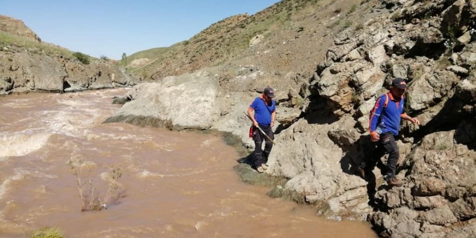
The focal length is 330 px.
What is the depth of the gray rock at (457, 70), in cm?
541.4
